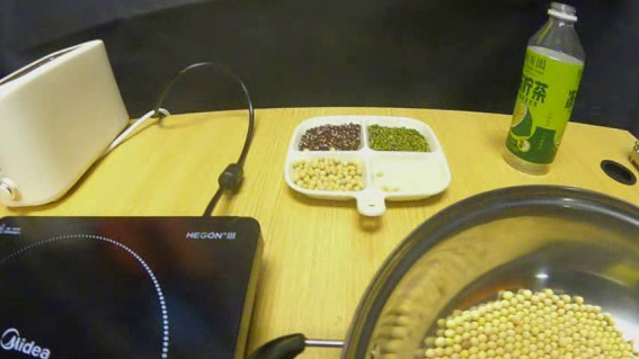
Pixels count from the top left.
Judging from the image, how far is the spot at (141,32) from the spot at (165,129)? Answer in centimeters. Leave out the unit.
19
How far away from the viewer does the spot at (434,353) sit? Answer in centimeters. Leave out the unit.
16
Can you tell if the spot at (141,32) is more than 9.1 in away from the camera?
yep
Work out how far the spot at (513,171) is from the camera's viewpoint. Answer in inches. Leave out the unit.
13
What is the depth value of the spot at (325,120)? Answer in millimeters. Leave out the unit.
411
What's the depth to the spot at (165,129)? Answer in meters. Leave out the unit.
0.46
